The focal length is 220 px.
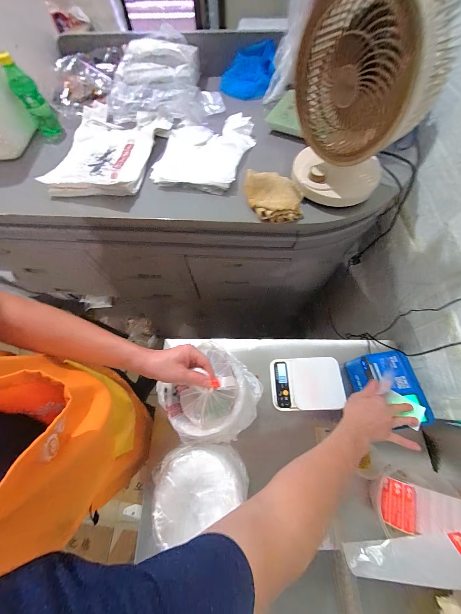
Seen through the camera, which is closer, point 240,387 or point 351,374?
point 240,387

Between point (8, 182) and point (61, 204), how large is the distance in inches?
8.18

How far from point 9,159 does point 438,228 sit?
1139mm

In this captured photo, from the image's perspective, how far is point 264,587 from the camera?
0.743 ft

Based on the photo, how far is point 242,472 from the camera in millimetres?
497

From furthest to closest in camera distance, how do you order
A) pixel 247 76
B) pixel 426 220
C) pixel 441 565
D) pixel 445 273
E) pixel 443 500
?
pixel 247 76 → pixel 426 220 → pixel 445 273 → pixel 443 500 → pixel 441 565

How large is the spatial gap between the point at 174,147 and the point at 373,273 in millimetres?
786

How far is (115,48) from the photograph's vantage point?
732 millimetres

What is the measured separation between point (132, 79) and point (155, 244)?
535 mm

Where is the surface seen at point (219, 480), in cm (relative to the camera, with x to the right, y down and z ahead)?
(-2.4, 36.7, 46.8)

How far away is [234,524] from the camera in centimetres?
26.4

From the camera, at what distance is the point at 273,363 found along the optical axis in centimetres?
63.6

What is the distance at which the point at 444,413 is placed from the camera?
501 millimetres

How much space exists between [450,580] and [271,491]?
38.7cm

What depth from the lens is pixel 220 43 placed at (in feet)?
2.368

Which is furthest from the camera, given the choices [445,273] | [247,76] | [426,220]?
[247,76]

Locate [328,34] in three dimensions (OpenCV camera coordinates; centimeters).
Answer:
(15.7, -43.4, 35.5)

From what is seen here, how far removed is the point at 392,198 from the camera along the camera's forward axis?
1.734ft

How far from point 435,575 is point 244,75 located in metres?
1.336

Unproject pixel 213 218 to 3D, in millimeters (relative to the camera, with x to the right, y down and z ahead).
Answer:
(-40, -205, 518)

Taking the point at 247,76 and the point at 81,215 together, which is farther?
the point at 247,76

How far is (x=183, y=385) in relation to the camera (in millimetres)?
484

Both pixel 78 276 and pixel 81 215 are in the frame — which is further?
pixel 78 276
